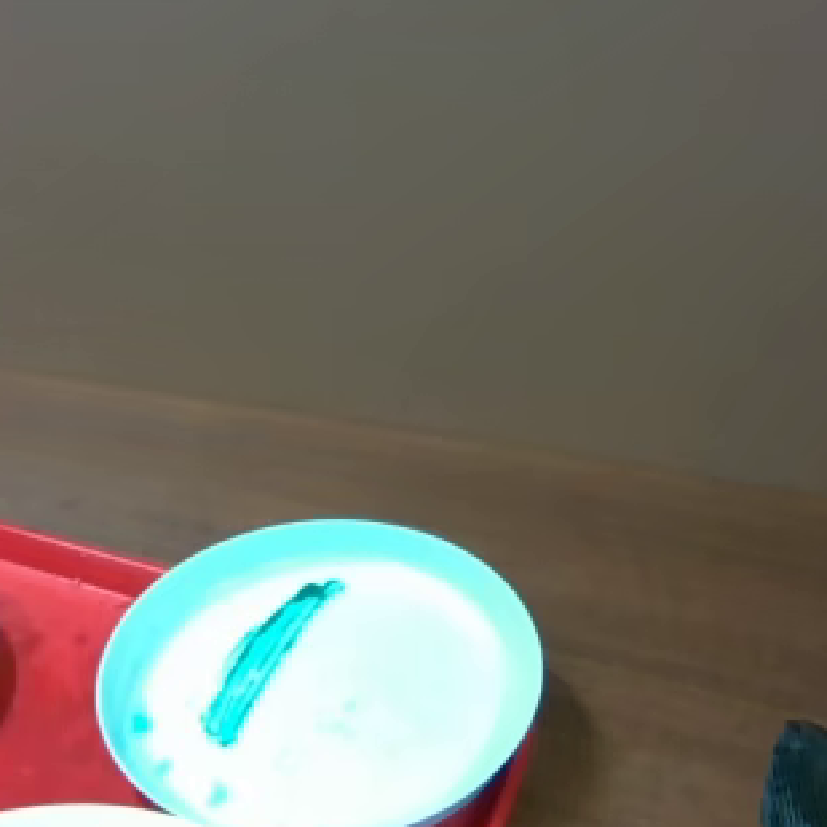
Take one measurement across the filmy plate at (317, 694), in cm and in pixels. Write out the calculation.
Real size: about 17.8 cm
Edge pixels: (97, 687), (541, 687)
Size in pixels = 541 - 97 = 444 px
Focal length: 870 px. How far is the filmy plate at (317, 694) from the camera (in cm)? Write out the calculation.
Depth = focal length * real size / size in pixels = 870 * 17.8 / 444 = 34.9 cm
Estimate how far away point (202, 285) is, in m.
0.676
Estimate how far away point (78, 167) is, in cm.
67.6
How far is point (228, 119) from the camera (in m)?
0.618
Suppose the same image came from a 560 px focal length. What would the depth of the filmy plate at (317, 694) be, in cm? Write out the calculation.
Depth = focal length * real size / size in pixels = 560 * 17.8 / 444 = 22.5 cm
